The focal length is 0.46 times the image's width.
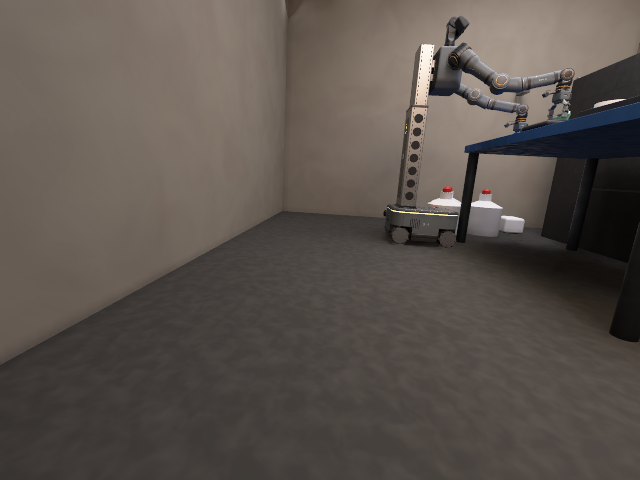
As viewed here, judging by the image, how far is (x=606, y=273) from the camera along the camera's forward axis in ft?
5.63

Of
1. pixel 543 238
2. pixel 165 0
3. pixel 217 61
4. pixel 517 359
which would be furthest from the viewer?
pixel 543 238

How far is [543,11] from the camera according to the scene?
9.921ft

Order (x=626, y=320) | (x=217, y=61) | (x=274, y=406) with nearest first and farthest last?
(x=274, y=406), (x=626, y=320), (x=217, y=61)

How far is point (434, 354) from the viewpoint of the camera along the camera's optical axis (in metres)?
0.82

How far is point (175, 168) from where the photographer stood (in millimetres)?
1316

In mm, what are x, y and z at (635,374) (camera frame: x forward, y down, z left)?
(779, 342, -802)

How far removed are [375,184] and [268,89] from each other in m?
1.52

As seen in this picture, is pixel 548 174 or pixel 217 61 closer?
pixel 217 61

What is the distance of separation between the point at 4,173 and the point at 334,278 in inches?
42.42

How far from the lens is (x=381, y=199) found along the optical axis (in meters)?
3.53

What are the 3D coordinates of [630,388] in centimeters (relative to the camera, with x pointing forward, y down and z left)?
(72.2, 35.0, -73.1)

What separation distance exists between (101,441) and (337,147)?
3.29 meters

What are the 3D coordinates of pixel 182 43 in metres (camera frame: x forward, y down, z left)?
(1.300, -0.833, 0.583)

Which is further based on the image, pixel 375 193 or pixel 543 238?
pixel 375 193

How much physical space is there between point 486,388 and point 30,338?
108.2 centimetres

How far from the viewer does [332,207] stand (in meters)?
3.59

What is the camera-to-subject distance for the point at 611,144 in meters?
1.47

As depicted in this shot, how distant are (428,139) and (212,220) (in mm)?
2614

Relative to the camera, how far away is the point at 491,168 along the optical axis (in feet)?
11.02

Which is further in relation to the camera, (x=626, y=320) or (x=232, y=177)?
(x=232, y=177)

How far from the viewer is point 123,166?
1009mm

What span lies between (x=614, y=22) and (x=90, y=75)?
14.560 feet
